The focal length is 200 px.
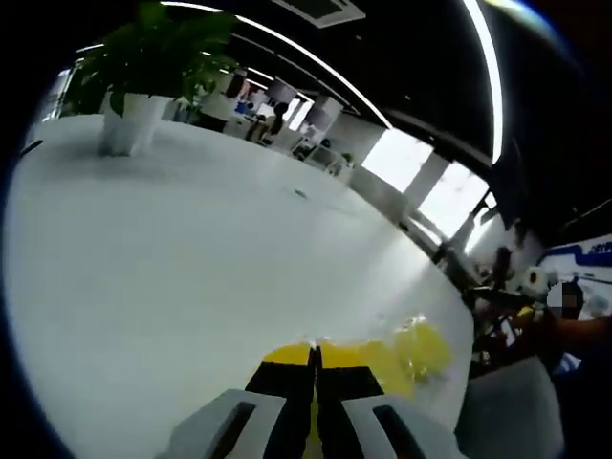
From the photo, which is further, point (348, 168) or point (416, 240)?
point (348, 168)

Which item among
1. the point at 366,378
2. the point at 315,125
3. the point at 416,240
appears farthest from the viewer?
the point at 315,125

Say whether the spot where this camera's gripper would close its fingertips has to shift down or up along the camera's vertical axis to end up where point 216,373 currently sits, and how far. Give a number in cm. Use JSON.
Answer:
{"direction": "down", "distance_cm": 3.5}

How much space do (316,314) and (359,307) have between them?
78 millimetres

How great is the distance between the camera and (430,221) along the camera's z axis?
4.23 metres

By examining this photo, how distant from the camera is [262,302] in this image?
189mm

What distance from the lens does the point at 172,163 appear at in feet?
0.97

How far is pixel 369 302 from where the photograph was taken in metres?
0.29

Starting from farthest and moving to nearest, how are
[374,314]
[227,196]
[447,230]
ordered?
[447,230]
[227,196]
[374,314]

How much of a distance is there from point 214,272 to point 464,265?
109.5 cm

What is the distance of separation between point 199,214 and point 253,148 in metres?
0.66

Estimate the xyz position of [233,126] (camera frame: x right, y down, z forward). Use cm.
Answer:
(-120.3, -179.7, 237.7)

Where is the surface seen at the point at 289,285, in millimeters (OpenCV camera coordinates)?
(-31, 41, 230)

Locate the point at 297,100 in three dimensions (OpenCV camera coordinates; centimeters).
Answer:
(-63.0, -507.1, 550.9)

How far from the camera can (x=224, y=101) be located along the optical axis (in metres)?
1.72

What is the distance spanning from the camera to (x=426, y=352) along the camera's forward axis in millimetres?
191

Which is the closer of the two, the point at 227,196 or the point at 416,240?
the point at 227,196

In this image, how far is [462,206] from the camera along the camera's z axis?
3.72 meters

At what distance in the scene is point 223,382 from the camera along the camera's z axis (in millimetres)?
107

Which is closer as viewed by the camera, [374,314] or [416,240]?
[374,314]

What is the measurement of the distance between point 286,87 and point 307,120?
0.78 metres

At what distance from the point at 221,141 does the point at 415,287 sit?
2.594 feet

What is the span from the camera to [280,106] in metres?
2.33

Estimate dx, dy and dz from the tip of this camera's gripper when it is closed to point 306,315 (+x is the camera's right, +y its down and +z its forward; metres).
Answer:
(-0.008, 0.018, 0.082)

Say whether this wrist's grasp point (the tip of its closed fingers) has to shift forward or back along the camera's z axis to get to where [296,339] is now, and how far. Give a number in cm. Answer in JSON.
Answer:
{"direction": "forward", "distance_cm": 4.9}

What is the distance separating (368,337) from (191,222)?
0.854 feet

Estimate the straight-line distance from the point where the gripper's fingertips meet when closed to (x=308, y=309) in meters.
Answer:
0.09
